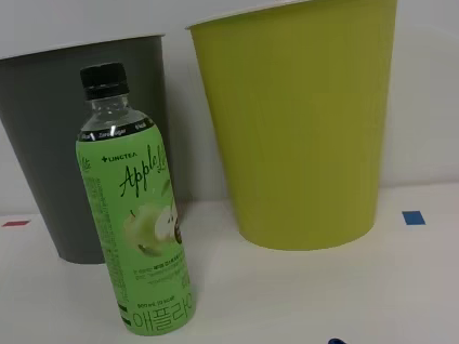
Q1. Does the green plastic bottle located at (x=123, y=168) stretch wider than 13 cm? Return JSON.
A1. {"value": false}

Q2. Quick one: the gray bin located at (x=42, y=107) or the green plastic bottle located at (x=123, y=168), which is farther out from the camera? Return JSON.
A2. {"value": "gray bin"}

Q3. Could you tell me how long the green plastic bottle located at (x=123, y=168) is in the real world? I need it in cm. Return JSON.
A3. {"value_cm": 20.7}

